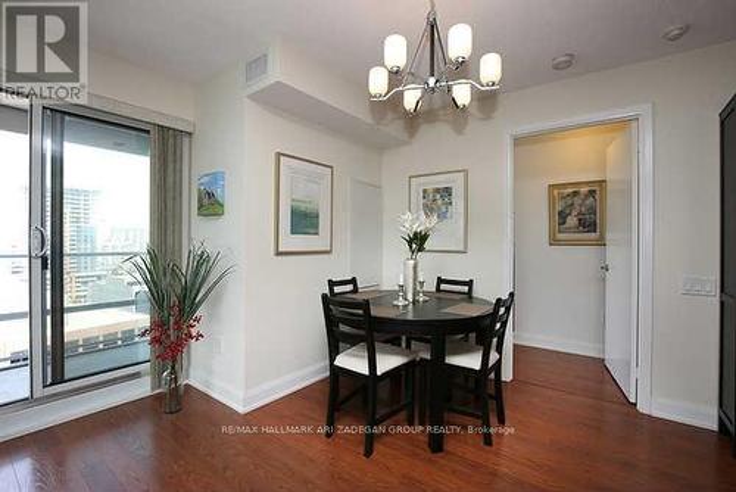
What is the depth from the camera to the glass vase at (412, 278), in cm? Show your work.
Opposite edges: (410, 258), (410, 303)
True span across the view ≈ 34.6 cm
Span in the image = 303 - 258 = 45 px
Focal length ≈ 350 px
Depth = focal length × true span / span in the image = 350 × 34.6 / 45 = 269.1 cm
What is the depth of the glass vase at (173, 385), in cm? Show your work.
Opposite edges: (172, 363), (172, 413)
True span across the view ≈ 35.8 cm
Span in the image = 413 - 363 = 50 px
Depth = focal length × true span / span in the image = 350 × 35.8 / 50 = 250.6 cm
